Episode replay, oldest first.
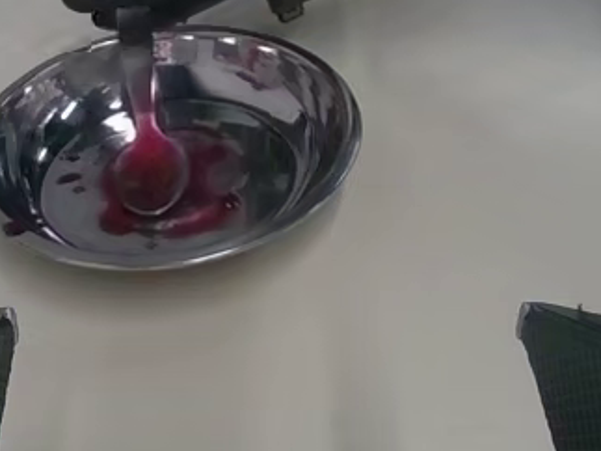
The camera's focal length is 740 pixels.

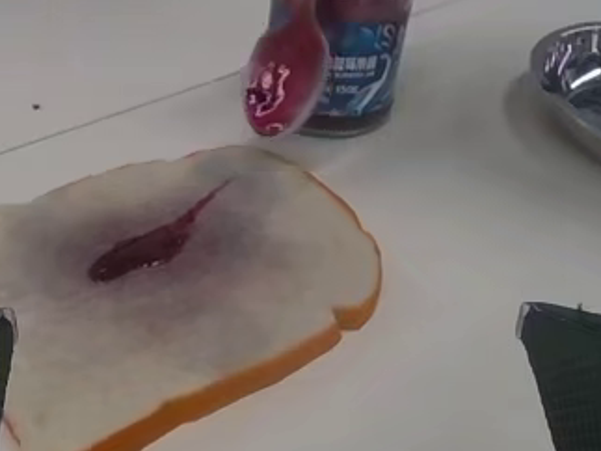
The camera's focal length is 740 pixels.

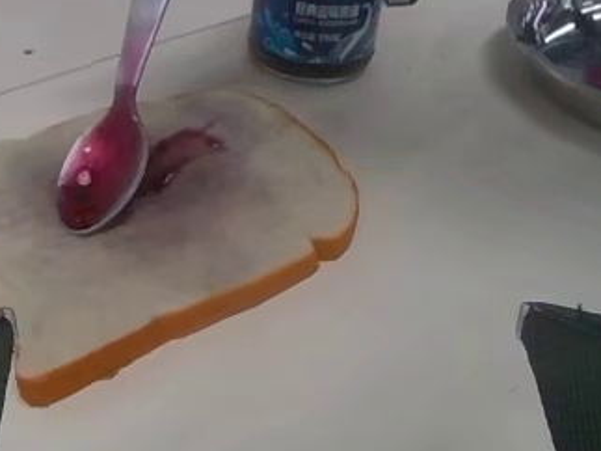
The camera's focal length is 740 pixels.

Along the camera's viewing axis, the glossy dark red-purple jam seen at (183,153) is 25.7 cm out.
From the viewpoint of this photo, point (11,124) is 28.0 cm away.
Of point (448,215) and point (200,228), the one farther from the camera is point (448,215).
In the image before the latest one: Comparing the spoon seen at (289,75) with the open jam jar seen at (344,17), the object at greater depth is the open jam jar.
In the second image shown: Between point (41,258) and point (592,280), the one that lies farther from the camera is point (592,280).
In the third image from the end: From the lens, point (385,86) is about 31.6 cm away.
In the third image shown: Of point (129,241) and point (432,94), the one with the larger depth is point (432,94).
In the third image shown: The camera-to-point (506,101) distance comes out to 34.5 cm.
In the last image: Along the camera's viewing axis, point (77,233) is 22.1 cm out.
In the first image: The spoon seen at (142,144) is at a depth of 26.4 cm.
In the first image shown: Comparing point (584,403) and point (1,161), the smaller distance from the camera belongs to point (584,403).
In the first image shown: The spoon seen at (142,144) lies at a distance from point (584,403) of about 20.2 cm.
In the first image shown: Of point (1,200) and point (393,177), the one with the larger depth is point (393,177).
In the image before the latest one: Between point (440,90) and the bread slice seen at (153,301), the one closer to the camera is the bread slice seen at (153,301).
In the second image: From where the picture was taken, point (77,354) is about 19.4 cm away.
